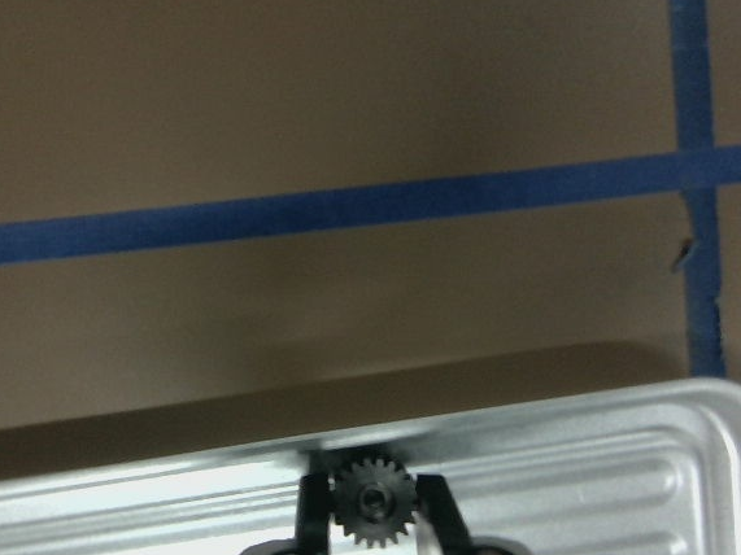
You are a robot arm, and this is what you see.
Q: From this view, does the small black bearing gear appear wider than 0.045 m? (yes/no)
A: No.
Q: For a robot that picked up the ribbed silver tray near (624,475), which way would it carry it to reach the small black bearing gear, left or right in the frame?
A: Left.
